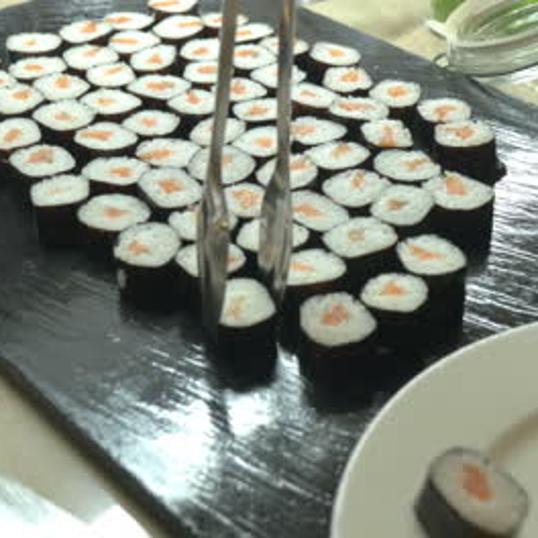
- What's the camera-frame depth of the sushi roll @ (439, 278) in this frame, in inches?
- That's 22.5 in.
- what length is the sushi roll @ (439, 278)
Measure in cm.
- Best guess, 3.6 cm.
